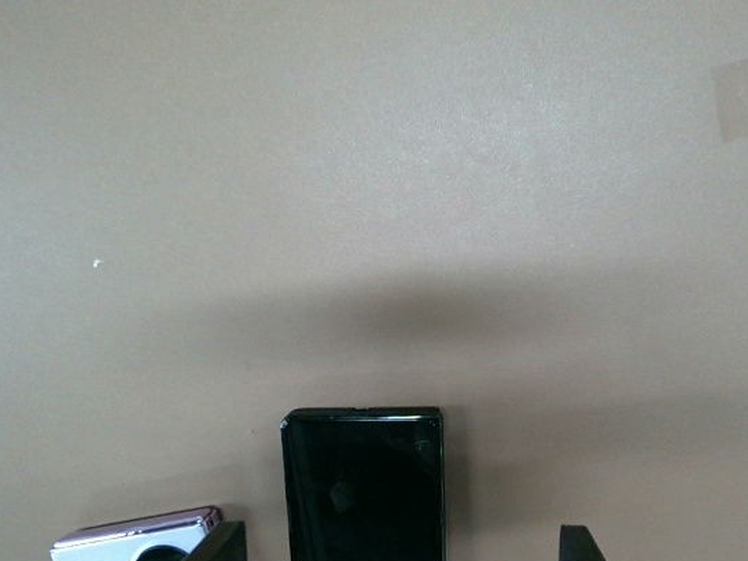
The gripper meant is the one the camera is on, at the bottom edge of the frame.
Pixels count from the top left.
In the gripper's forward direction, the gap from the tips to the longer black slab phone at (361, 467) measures 0.067 metres.
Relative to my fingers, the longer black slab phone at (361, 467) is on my left.
